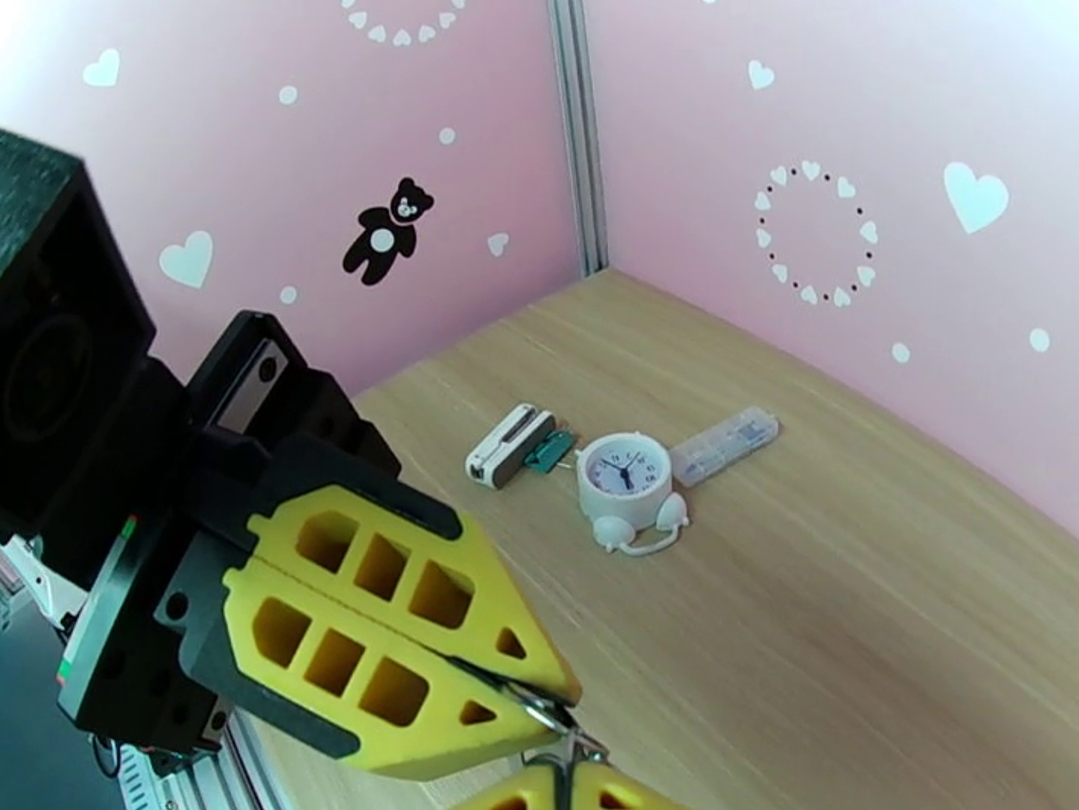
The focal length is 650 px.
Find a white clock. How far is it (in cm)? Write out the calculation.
Location: (625, 477)
Edge pixels: (610, 435), (648, 553)
Size in pixels = √((648 - 610)² + (553 - 435)²) = 124 px
Real size ≈ 11.6 cm
Depth = focal length × real size / size in pixels = 650 × 11.6 / 124 = 60.8 cm
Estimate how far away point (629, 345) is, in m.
0.777
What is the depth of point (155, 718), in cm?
11.3
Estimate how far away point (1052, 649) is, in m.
0.407
